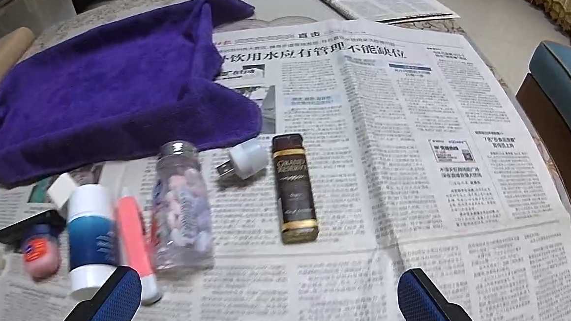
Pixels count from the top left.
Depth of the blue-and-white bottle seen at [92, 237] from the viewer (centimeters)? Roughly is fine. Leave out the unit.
16
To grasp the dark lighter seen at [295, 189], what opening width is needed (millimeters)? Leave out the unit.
23
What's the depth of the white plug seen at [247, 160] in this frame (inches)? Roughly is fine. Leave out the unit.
8
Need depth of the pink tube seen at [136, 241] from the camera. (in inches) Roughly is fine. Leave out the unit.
7
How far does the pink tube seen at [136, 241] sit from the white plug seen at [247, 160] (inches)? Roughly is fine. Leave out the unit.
4
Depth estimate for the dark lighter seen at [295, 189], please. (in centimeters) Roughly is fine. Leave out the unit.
19
